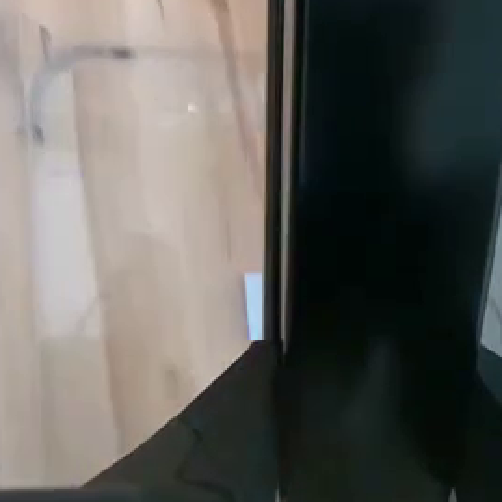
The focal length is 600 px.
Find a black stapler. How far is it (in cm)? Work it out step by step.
Location: (391, 242)
Opposite edges: (281, 241), (489, 253)
Span in the image = sqrt((489 - 281)**2 + (253 - 241)**2) = 208 px
Physical span ~ 2.8 cm
Distance from the camera = focal length * physical span / span in the image = 600 * 2.8 / 208 = 8.1 cm
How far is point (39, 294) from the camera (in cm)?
22.5
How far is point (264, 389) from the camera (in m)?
0.083
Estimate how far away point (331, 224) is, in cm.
7.7
